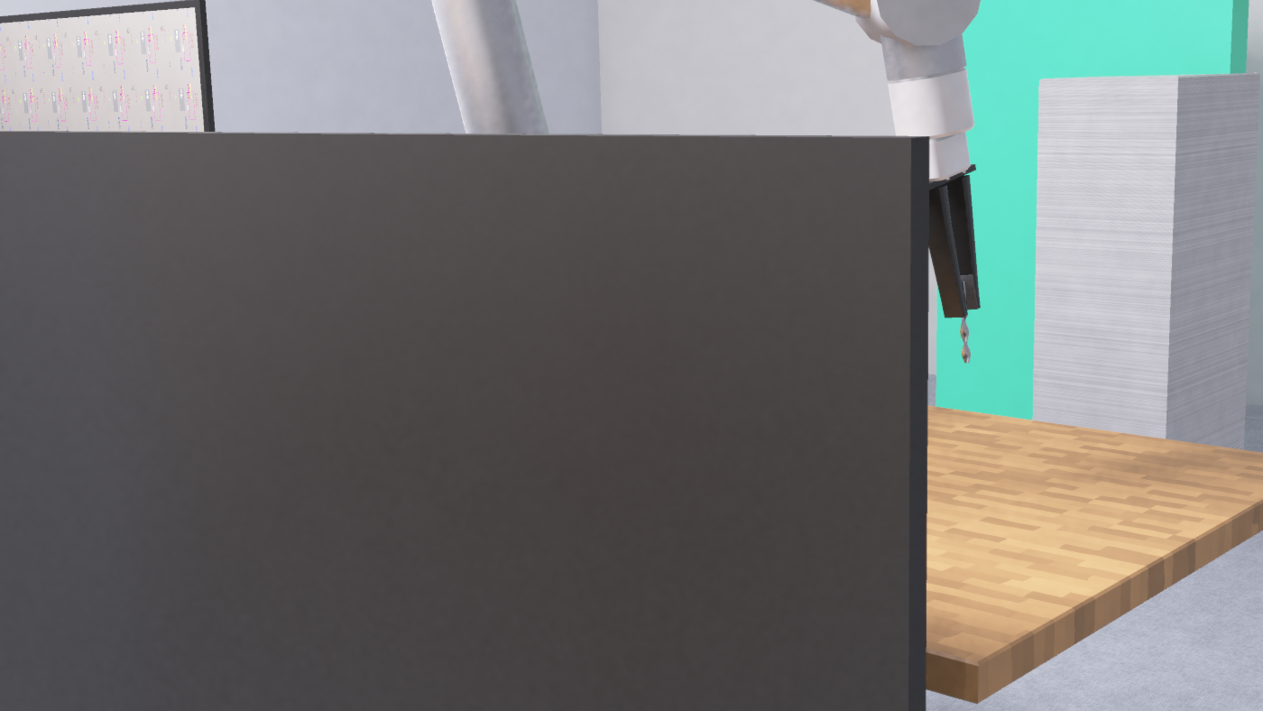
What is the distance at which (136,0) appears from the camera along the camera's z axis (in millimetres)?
4096

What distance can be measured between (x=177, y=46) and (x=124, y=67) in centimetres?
10.8

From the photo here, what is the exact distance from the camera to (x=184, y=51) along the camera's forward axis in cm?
175.6

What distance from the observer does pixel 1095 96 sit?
3.284m

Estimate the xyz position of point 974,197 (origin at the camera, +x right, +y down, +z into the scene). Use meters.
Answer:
(0.851, -0.392, 3.825)

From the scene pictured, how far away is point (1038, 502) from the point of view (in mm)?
1406

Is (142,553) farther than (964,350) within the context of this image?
Yes

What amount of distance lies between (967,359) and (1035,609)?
34.7 cm

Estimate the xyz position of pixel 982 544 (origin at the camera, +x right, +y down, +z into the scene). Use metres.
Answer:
(0.293, 0.157, 1.286)

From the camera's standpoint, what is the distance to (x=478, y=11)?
4.307ft

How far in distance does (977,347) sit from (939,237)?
101.18 inches

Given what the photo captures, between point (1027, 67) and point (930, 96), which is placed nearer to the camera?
point (930, 96)

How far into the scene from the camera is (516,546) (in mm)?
1176

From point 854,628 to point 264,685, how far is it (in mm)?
698

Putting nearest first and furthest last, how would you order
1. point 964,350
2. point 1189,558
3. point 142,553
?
point 1189,558 → point 964,350 → point 142,553

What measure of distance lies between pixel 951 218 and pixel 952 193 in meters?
0.024

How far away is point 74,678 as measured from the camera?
67.66 inches

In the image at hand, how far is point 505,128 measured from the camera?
1332 millimetres

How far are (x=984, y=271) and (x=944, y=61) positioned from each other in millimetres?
2568

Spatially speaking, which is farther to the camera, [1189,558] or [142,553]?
[142,553]

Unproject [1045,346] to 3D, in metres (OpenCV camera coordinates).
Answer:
(0.925, -0.019, 3.452)

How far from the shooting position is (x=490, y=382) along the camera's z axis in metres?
1.168

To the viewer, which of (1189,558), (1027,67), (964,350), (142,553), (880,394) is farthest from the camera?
(1027,67)
